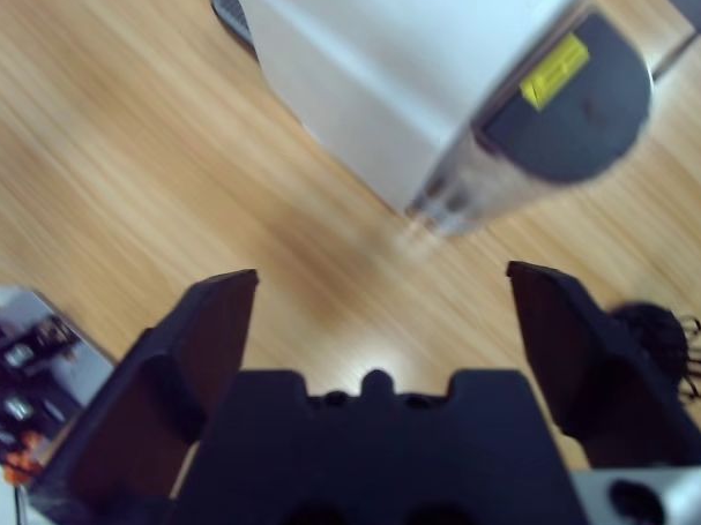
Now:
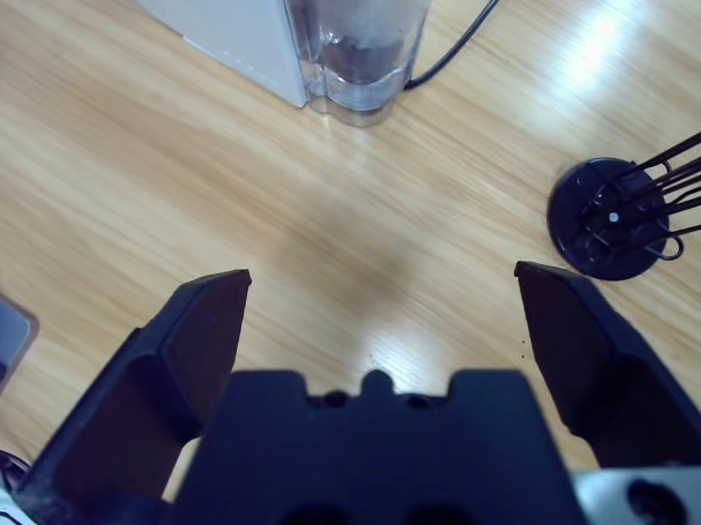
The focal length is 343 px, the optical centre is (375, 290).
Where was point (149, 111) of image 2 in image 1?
[258, 186]
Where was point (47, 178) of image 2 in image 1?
[149, 230]
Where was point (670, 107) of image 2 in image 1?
out of view
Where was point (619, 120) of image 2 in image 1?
[663, 268]
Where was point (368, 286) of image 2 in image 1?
[427, 381]
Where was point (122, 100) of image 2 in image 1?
[234, 170]
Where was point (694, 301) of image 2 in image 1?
hidden
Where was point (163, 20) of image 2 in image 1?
[286, 104]
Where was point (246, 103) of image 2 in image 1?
[347, 195]
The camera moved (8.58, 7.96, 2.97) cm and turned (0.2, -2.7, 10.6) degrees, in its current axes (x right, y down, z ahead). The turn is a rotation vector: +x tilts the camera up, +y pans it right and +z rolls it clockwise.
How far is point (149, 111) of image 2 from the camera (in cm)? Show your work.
In image 1: (258, 186)
Lens distortion: small
Without the rotation = (258, 186) rotated by (-0.2, 2.7, -10.6) degrees = (259, 210)
Shift in x = 259 − 149 = 110 px
Pixels from centre = 259 − 375 = -116 px
Depth = (focal length × move right − pixels from centre × move ahead) / shift = (343 × 8.58 − (-116) × 2.97) / 110 = (2942.94 − (-344.52)) / 110 = 3287.46 / 110 = 29.9 cm
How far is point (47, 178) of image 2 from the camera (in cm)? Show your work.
In image 1: (149, 230)
Lens distortion: too large to triangulate
Depth ≈ 28.4 cm
